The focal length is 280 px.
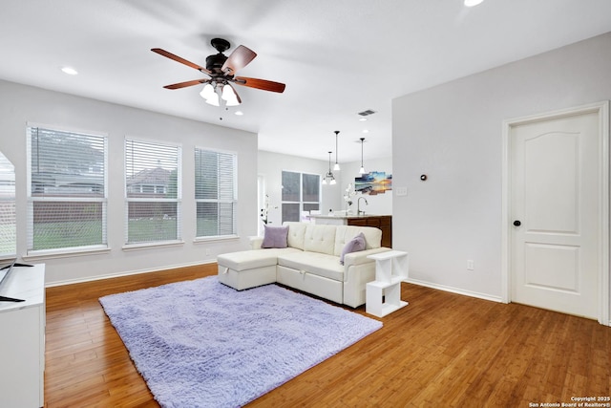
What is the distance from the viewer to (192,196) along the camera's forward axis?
529 centimetres

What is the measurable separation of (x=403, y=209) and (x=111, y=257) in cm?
455

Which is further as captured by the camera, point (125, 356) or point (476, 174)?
point (476, 174)

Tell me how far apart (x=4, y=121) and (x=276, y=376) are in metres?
4.61

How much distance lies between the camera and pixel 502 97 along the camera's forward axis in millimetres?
3273

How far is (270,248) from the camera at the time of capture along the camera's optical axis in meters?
4.45

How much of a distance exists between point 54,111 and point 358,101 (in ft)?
14.3

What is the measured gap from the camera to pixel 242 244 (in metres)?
6.06

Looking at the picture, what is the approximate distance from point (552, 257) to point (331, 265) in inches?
93.4

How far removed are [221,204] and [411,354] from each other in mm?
4589

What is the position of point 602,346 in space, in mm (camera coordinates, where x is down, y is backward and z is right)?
(1149, -2271, 2401)

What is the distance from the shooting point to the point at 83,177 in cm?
418

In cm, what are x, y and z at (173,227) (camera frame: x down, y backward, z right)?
(43, -511, -240)

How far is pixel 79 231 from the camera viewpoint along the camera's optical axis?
4.16 meters

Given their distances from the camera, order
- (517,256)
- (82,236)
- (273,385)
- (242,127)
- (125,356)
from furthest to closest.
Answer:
(242,127) → (82,236) → (517,256) → (125,356) → (273,385)

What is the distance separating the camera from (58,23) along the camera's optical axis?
2463 mm

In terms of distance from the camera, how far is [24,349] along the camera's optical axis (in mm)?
1549

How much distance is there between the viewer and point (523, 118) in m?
3.12

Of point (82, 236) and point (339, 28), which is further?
point (82, 236)

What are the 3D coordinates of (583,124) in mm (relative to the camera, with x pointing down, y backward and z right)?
(-800, -2840, 2809)

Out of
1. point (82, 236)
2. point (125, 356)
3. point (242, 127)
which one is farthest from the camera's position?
point (242, 127)

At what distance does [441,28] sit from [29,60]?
430cm
